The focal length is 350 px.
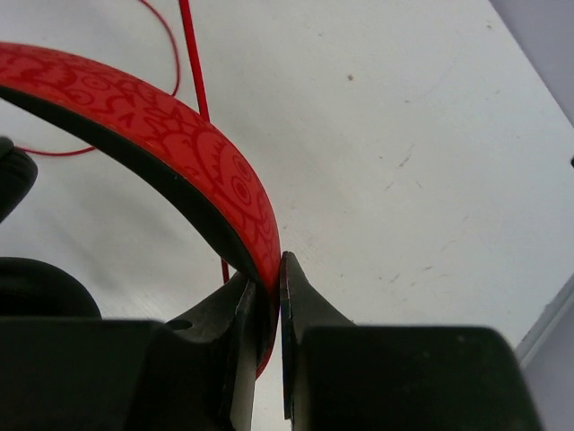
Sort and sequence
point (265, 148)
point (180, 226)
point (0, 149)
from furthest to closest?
point (265, 148), point (180, 226), point (0, 149)

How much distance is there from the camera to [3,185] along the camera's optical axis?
0.124m

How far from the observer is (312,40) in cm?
37.8

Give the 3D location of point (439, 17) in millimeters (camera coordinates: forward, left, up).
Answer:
(417, -182, 244)

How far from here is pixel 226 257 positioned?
0.359 feet

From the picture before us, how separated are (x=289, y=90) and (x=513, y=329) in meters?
0.403

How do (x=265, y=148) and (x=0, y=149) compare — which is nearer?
(x=0, y=149)

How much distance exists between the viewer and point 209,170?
9.7 cm

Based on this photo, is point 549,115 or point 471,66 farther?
point 549,115

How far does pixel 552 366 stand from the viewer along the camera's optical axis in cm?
45.5

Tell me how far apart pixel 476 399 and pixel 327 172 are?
1.169 feet

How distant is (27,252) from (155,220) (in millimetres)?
112

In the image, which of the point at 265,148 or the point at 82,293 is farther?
the point at 265,148

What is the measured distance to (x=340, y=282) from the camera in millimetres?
384

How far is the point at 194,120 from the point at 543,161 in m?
0.509

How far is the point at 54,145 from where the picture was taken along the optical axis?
0.316 m

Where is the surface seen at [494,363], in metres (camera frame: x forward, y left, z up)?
(0.033, -0.020, -0.014)

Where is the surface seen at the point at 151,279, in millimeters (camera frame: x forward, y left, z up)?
(335, 130, -56)

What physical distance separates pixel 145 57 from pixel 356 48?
224 mm

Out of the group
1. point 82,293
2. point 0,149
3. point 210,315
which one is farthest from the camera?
point 82,293

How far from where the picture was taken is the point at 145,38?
336mm

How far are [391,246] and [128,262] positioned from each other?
0.910ft

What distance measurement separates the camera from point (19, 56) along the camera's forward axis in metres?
0.088
